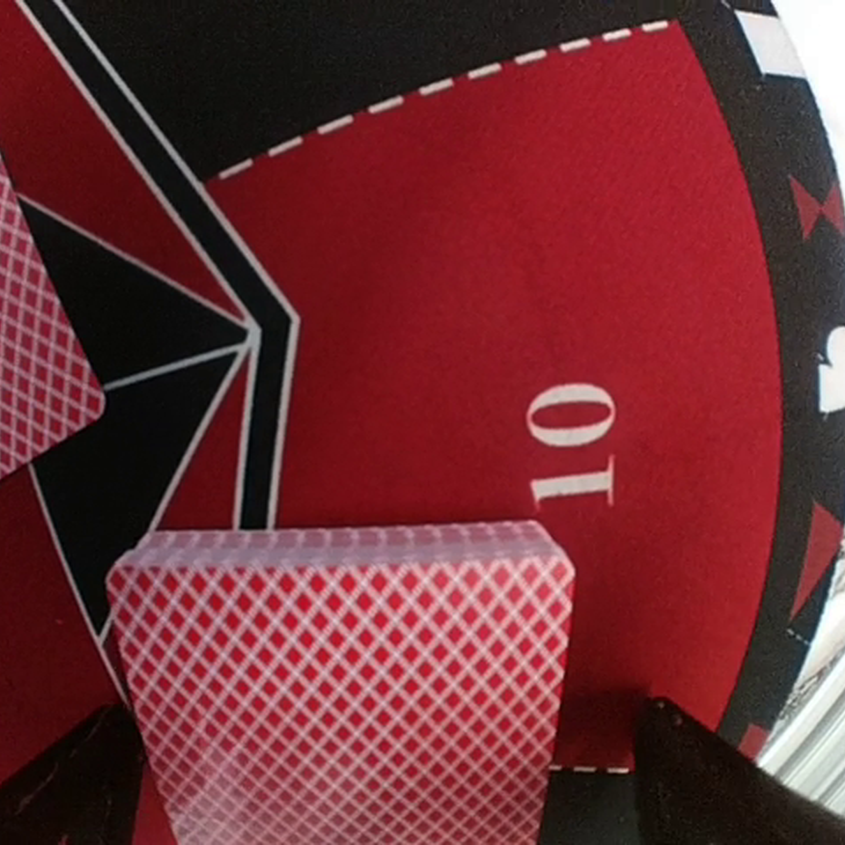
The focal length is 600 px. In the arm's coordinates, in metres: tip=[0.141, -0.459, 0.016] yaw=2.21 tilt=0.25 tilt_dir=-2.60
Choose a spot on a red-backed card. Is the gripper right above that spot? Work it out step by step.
Red-backed card: at (345, 685)
Where the gripper would land: (384, 743)
Error right in the image ≈ -0.005 m
Error up in the image ≈ 0.021 m
Image right, in the arm's axes = (cos(yaw), sin(yaw)) = (cos(2.21), sin(2.21)) = (-0.597, 0.803)
Image up, in the arm's axes = (-sin(yaw), cos(yaw)) = (-0.803, -0.597)
Move = error right × image right + error up × image up = -0.005 × (-0.597, 0.803) + 0.021 × (-0.803, -0.597) = (-0.014, -0.017) m
Target = tip + move = (0.141, -0.459) + (-0.014, -0.017) = (0.127, -0.476) m
Distance to move = √((-0.014)² + (-0.017)²) = 0.022 m
Lined up (within 0.02 m)? 0.022 ≥ 0.02, so no
